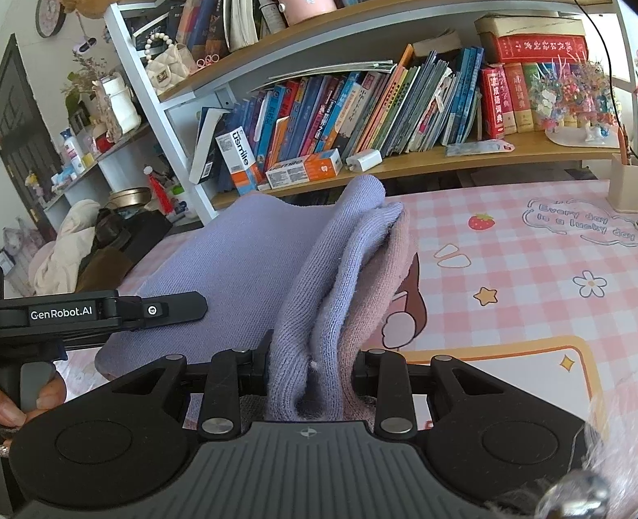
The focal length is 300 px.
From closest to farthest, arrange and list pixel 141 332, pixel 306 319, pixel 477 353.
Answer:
pixel 306 319
pixel 141 332
pixel 477 353

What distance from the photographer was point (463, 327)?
254 mm

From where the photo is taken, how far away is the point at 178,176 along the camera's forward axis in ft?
2.046

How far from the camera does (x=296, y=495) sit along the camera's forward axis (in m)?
0.038

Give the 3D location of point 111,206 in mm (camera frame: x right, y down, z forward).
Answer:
(-601, -158, 727)

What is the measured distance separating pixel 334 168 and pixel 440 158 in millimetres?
196

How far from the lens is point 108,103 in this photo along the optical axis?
1.697 ft

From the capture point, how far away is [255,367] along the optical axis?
0.305 feet

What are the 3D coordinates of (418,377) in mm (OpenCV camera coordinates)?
(31, 37, 86)

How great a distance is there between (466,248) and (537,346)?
0.527 ft

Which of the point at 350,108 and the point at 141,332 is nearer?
the point at 141,332

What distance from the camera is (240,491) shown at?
0.124 feet

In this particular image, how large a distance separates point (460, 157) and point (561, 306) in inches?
12.77

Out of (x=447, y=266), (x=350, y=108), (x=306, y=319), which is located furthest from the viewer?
(x=350, y=108)

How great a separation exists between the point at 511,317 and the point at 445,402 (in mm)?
227

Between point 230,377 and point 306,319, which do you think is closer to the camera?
point 230,377

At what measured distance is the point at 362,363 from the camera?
0.098 m

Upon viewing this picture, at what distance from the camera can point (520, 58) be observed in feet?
1.193

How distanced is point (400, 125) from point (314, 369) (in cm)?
52.3

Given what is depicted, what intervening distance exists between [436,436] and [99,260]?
0.780 metres

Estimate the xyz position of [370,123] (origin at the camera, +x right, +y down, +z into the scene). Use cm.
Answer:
(9.8, -25.4, 52.7)

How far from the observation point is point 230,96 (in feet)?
2.472

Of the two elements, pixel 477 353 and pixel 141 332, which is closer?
pixel 141 332
